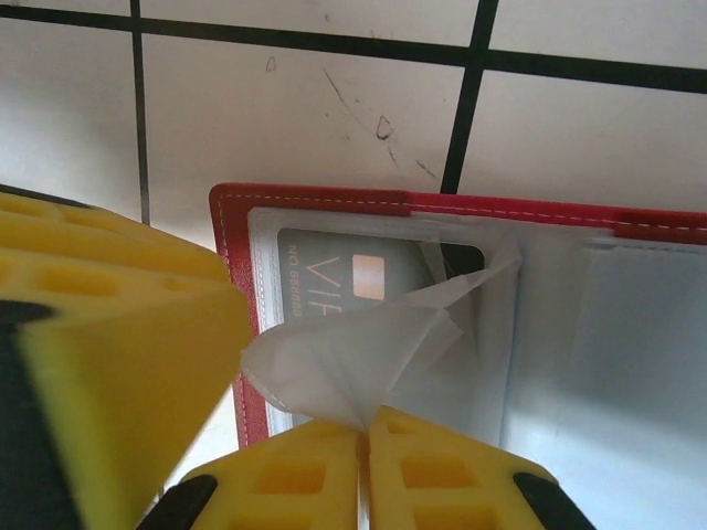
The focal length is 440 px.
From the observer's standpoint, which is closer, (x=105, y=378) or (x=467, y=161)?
(x=105, y=378)

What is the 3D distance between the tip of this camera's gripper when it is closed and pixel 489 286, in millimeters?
42

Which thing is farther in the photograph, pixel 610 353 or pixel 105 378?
pixel 610 353

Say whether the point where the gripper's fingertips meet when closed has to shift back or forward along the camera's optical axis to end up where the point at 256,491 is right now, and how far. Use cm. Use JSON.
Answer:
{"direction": "back", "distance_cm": 3.0}

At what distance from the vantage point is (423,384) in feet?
0.351

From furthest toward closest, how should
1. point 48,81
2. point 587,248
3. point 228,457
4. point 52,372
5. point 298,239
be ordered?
point 48,81
point 298,239
point 587,248
point 228,457
point 52,372

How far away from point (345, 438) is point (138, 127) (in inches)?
4.65

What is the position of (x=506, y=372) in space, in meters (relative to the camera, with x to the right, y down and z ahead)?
(0.036, 0.024, 0.102)

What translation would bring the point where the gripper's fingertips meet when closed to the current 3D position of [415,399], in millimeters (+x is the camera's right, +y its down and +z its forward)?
(14, -2, 16)

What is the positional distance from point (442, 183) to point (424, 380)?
4.7 cm

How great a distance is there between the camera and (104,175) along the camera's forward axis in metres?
0.151

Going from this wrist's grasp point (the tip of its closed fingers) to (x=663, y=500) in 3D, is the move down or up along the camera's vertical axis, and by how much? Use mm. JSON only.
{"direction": "down", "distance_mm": 17}

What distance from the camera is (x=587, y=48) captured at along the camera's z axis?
0.272 feet

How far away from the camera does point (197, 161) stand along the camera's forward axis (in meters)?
0.131

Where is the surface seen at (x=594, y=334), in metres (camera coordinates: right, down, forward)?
(0.052, 0.014, 0.092)

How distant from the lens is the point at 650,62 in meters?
0.080

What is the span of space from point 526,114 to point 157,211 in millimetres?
116

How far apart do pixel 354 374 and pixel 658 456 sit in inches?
2.71

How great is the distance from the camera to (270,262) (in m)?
0.120

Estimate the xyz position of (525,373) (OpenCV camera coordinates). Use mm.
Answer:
(39, 24, 99)

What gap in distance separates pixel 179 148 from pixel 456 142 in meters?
0.084

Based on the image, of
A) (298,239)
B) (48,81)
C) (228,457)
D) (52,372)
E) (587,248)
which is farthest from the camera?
(48,81)

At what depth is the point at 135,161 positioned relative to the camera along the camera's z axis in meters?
0.142

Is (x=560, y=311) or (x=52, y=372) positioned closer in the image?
(x=52, y=372)

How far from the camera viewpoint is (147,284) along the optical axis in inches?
2.65

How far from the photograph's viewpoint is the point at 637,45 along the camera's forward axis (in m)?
0.080
